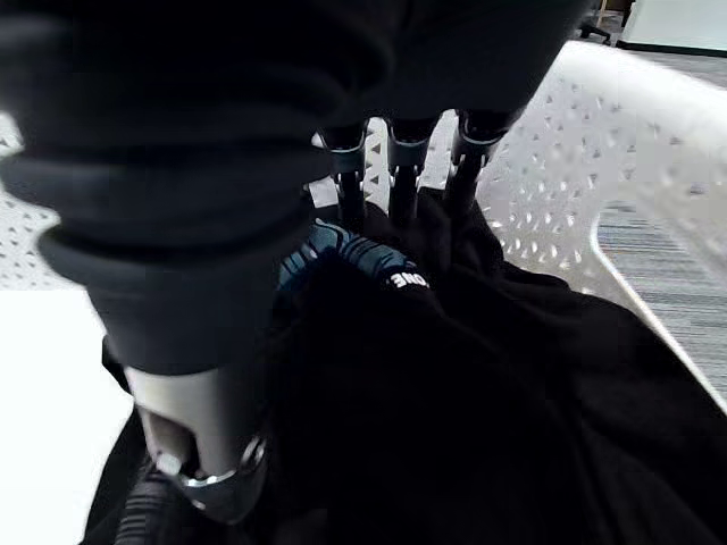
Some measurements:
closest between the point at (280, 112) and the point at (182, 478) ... point at (280, 112)
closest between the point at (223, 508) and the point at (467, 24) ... point at (467, 24)
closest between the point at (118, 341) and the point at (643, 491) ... point at (118, 341)
